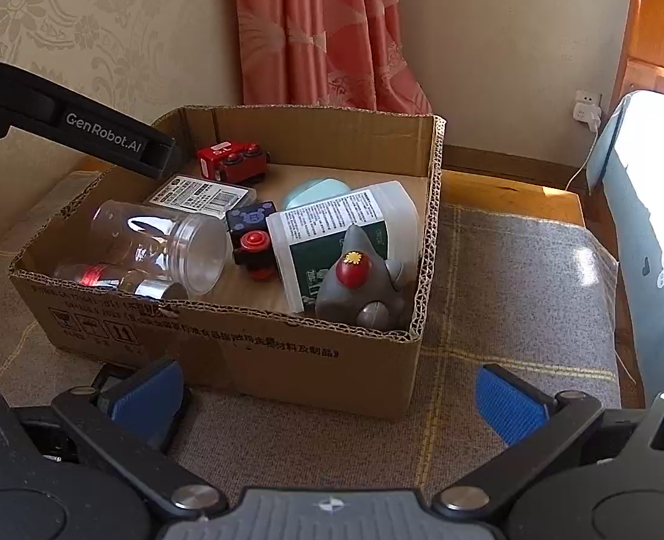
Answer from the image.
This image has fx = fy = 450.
Prompt: Tell me the distance from the viewpoint to point (654, 344). Measure in centimeters.
Response: 68.8 cm

Prompt: What's the extra depth of point (68, 12) beyond point (574, 419)? Measure in centimeters.
Response: 34.1 cm

Prompt: Which one is closer up, point (377, 348) or point (454, 262)?
Response: point (377, 348)

Prompt: Of the two, point (60, 68) and point (503, 174), which one is farther back?
Response: point (503, 174)

Prompt: How far from point (60, 68) is point (503, 174)? Measure in centimeters.
Response: 133.1 cm

Prompt: Point (654, 344) from point (574, 419), distance? Measure in centimeters.
Response: 83.3 cm

